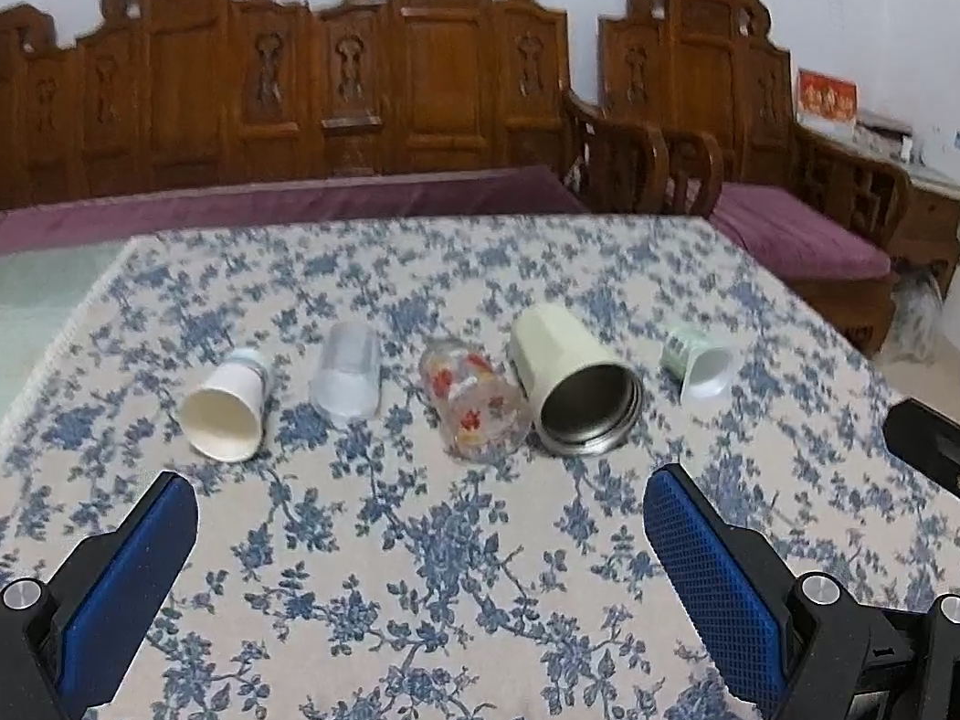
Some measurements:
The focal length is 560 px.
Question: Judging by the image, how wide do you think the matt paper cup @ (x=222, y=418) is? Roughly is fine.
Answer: 6cm

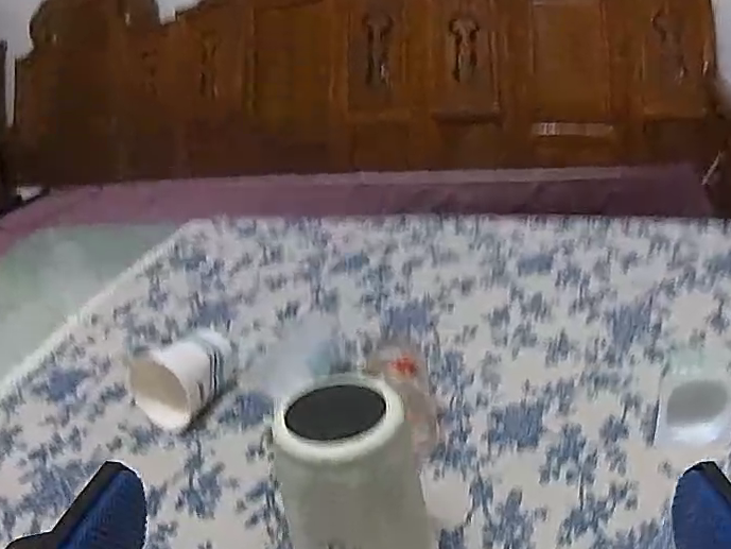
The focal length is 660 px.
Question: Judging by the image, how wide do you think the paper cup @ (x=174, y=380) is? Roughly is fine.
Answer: 7cm

